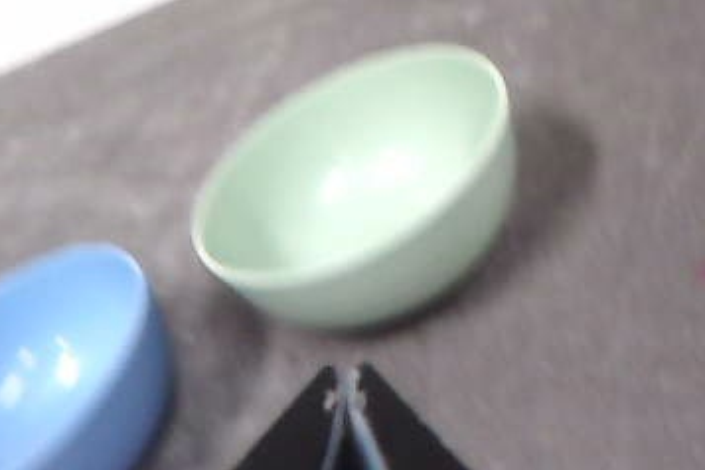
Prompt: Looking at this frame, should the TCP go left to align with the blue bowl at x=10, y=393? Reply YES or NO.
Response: YES.

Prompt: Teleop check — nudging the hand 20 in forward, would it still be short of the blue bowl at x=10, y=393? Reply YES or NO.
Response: NO.

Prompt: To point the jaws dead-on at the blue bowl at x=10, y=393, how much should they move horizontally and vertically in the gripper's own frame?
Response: 5.9 in to the left / 5.8 in down.

